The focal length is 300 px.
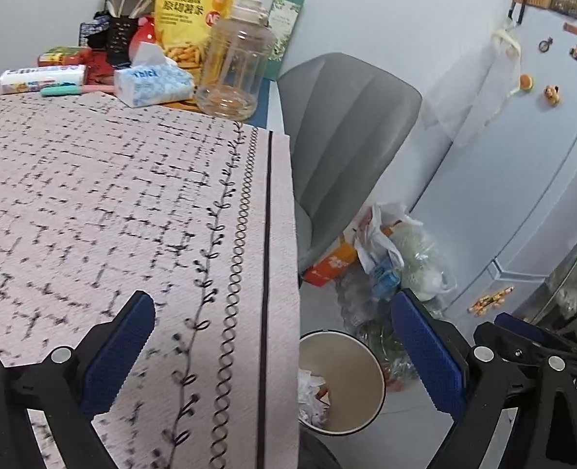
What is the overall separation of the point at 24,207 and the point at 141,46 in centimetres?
34.5

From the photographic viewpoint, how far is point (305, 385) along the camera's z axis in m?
0.757

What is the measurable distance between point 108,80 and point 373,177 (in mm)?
619

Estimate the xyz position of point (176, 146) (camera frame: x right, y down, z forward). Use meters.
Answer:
(-0.162, -0.126, 0.398)

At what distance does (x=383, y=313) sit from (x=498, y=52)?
1.064m

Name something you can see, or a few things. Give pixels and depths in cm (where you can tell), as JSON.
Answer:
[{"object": "clear jar", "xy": [235, 62]}, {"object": "pink patterned cloth", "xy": [77, 214], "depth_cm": 25.2}, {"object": "fridge", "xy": [538, 169]}]

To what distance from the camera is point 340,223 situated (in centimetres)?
72.6

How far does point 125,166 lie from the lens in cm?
33.0

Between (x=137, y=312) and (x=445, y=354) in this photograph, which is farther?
(x=137, y=312)

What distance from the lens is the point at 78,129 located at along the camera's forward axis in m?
0.350

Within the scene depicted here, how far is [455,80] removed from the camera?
0.856m

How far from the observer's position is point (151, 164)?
1.150ft

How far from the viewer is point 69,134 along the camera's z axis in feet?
1.096

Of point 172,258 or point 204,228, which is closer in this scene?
point 172,258

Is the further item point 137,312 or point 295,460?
point 295,460

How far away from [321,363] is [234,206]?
1.781 feet

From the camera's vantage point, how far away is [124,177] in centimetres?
31.6

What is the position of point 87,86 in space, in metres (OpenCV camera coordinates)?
(-0.387, -0.279, 0.429)
